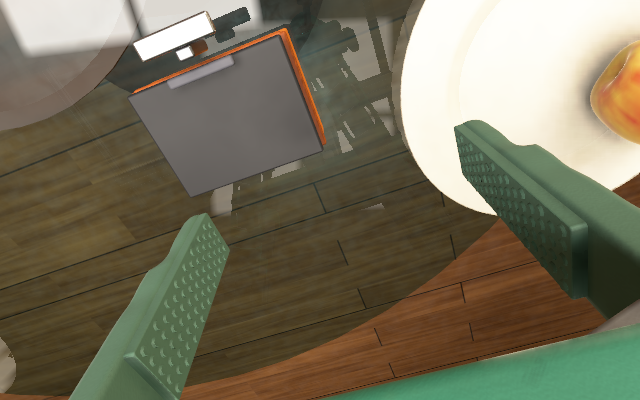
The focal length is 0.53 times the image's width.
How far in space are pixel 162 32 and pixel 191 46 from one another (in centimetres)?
1.8

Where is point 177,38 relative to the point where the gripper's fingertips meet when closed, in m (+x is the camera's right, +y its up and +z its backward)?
(-0.092, 0.097, -0.069)

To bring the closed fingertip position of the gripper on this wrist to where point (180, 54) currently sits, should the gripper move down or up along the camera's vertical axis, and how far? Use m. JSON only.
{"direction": "up", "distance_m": 0.091}

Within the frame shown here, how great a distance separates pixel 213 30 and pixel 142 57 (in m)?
0.049

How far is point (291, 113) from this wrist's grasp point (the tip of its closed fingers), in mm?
134

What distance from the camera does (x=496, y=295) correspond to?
59.03 inches

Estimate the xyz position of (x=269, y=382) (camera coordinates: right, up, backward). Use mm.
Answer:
(-250, -905, -1741)

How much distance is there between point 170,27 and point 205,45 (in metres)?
0.040

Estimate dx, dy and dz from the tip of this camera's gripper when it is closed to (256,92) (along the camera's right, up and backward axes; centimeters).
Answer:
(-5.1, 7.5, -10.7)

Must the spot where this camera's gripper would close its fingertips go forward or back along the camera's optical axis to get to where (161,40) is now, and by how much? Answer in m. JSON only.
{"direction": "forward", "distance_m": 0.069}

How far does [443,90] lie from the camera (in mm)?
302

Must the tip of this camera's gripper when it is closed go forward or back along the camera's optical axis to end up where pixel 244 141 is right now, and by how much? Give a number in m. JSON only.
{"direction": "forward", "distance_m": 0.125}

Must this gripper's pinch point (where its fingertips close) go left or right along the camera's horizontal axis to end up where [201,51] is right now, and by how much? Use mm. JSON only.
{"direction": "left", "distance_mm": 86}

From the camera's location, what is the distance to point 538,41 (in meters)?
0.295

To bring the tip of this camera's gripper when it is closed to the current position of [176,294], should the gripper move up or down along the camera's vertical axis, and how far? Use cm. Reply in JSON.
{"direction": "down", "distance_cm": 3.2}

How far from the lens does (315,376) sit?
68.13 inches

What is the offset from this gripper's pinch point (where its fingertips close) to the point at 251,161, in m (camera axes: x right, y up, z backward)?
(-0.059, 0.028, -0.134)

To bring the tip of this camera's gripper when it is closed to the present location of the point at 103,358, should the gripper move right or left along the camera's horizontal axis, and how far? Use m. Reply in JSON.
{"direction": "left", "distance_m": 0.060}

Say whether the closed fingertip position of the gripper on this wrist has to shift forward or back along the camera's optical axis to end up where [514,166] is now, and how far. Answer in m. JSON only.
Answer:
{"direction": "back", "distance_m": 0.049}

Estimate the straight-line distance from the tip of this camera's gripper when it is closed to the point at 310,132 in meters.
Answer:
0.134
